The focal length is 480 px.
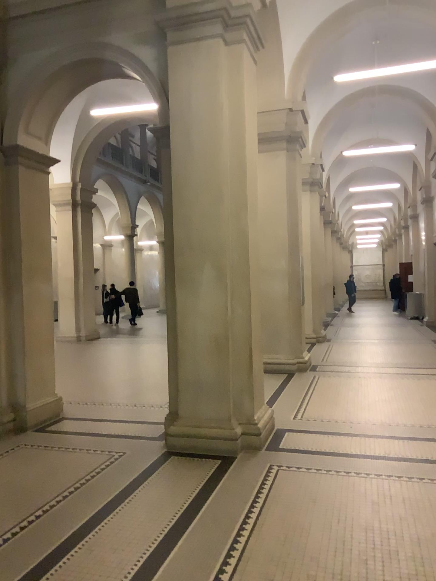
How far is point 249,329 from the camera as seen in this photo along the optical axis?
15.6 ft

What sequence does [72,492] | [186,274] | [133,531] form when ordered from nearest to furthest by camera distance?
1. [133,531]
2. [72,492]
3. [186,274]

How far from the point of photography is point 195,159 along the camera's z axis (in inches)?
182

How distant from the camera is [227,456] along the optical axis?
172 inches

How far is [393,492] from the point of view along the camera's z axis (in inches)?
141

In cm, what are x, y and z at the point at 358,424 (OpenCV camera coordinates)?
(145, 143, 491)

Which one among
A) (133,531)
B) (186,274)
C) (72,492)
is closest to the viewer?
(133,531)

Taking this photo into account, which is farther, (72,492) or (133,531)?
(72,492)

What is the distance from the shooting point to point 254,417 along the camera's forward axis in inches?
188

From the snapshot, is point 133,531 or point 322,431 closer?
point 133,531

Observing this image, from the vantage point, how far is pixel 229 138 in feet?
15.5

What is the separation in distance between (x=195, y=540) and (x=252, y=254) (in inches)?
107

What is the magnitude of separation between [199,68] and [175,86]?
11.7 inches

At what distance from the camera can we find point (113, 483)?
3865mm

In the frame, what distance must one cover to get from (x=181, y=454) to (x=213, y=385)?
0.69m

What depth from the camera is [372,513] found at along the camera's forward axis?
328 cm

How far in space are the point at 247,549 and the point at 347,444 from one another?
1936 millimetres

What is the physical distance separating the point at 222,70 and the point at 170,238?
174cm

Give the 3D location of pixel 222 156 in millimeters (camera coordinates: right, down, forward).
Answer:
(53, -1241, 4672)

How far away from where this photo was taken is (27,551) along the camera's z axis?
2.91 meters

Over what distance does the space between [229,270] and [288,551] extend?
2446 millimetres

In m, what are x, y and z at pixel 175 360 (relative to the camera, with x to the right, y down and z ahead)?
(-0.41, 0.75, 4.70)
